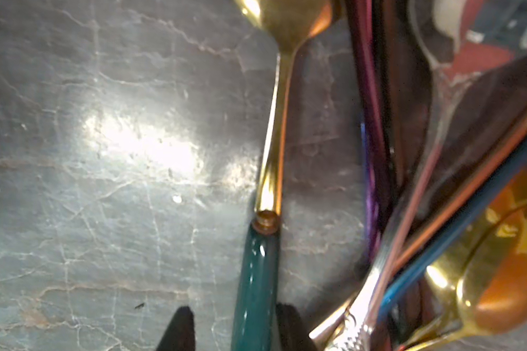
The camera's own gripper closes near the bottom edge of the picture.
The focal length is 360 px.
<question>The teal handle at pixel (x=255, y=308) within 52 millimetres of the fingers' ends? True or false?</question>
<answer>true</answer>
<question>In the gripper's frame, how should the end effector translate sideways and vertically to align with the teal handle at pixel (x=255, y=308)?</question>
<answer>7 millimetres to the right; 21 millimetres down</answer>
